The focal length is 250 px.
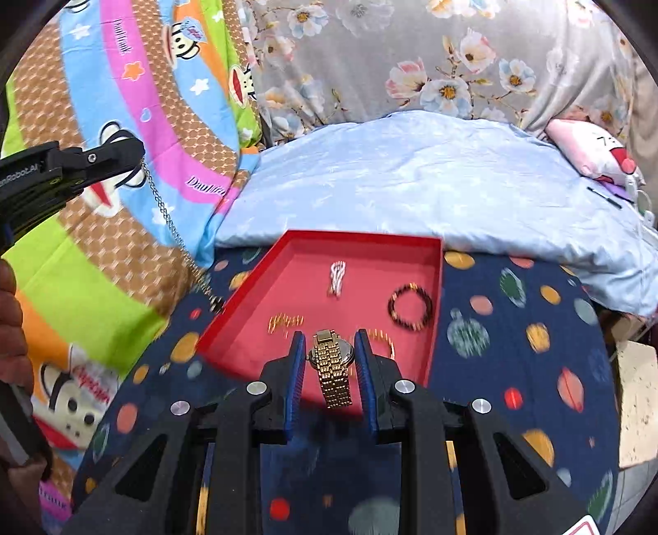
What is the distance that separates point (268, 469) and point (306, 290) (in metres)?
0.241

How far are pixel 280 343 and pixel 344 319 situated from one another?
84mm

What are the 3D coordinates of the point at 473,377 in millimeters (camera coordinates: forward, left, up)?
(216, -145, -103)

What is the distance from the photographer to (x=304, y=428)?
0.702 ft

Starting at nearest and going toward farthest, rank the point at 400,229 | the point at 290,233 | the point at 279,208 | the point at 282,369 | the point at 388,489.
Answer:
the point at 282,369 → the point at 388,489 → the point at 400,229 → the point at 290,233 → the point at 279,208

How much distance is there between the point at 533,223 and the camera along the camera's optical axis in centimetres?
33.0

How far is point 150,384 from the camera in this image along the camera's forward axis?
0.272 meters

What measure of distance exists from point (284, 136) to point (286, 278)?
0.961m

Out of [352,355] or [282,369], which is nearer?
[282,369]

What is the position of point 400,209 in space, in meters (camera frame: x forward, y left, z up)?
(0.413, -0.119, 0.114)

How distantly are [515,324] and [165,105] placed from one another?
0.886m

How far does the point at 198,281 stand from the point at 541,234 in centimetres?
61.1

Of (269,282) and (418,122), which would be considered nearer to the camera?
(269,282)

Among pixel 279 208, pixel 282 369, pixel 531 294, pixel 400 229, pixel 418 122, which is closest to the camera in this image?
pixel 282 369

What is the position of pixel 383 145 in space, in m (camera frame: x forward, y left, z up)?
(0.732, -0.170, 0.423)

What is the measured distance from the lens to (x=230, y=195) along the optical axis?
1.852 ft

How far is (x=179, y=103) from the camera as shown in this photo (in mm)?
520

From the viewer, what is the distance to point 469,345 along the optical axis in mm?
244

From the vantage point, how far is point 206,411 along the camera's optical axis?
0.226 feet

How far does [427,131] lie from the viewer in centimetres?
78.6

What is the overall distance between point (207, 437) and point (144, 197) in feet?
1.856

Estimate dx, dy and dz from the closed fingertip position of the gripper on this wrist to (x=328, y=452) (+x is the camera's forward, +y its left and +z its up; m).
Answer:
(0.063, 0.003, -0.123)

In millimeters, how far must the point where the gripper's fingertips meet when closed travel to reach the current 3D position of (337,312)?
190

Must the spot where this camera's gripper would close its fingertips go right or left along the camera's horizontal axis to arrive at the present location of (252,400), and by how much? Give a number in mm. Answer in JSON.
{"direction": "left", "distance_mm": 26}

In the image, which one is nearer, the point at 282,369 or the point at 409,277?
the point at 282,369

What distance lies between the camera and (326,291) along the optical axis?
35.1cm

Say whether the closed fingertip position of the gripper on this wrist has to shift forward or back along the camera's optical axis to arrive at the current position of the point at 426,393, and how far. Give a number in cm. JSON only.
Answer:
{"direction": "back", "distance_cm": 5.6}
